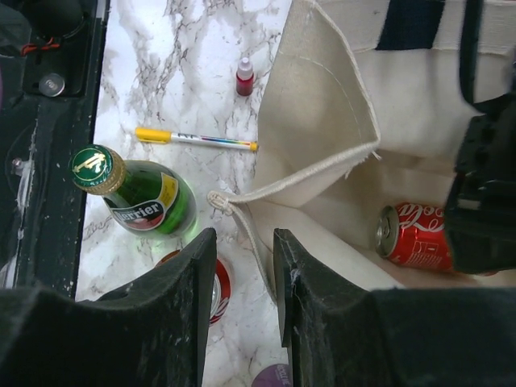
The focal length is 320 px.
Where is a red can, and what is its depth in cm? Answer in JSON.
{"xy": [411, 239], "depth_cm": 29.8}
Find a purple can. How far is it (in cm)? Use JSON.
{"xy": [275, 375], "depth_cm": 30.0}
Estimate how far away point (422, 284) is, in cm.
31.8
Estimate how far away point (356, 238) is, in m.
0.36
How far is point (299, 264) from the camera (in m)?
0.10
